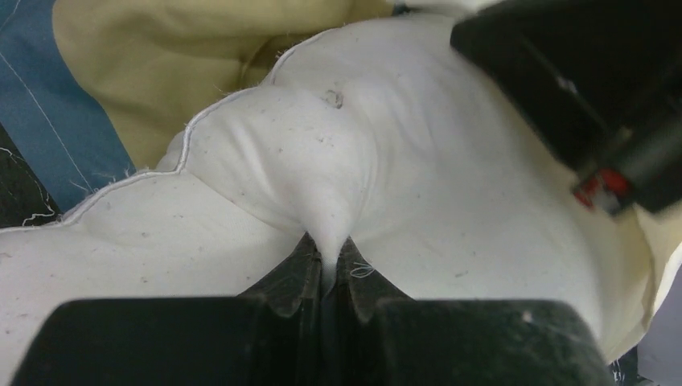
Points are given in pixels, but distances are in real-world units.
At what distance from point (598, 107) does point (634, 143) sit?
0.081 ft

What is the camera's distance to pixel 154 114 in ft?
0.78

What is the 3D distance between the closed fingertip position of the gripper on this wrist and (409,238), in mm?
37

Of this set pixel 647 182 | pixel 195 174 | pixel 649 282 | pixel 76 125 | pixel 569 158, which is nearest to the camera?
pixel 647 182

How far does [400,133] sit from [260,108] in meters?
0.06

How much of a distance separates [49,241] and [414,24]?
0.19 m

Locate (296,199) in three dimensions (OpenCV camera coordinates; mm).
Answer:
(-14, 1, 131)

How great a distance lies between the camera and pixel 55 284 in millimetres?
121

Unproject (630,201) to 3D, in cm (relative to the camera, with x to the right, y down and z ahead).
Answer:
(8.7, 0.1, 10.1)

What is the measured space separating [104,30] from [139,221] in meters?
0.14

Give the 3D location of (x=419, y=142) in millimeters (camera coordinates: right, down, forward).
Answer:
(39, -25, 159)

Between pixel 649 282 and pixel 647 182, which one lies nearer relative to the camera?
pixel 647 182

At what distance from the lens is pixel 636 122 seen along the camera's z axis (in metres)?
0.09

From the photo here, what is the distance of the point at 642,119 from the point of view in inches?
3.59

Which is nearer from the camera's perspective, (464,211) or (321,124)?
(321,124)

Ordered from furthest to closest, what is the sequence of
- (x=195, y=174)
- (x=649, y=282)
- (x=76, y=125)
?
(x=76, y=125)
(x=649, y=282)
(x=195, y=174)

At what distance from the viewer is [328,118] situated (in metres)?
0.14

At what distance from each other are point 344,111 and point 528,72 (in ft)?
0.23

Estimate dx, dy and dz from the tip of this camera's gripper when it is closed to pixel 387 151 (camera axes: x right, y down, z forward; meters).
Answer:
(0.025, -0.037, 0.003)

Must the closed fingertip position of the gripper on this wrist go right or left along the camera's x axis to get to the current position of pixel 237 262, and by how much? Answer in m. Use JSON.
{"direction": "left", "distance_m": 0.035}

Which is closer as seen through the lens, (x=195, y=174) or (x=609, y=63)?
(x=609, y=63)

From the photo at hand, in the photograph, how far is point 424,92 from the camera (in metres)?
0.16

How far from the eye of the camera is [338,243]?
0.12 m

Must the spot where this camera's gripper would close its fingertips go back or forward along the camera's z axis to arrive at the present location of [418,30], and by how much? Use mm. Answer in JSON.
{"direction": "forward", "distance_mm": 22}

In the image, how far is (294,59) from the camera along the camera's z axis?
17.3 centimetres

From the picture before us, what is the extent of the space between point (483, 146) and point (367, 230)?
0.229 feet

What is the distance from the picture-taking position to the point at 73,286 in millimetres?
122
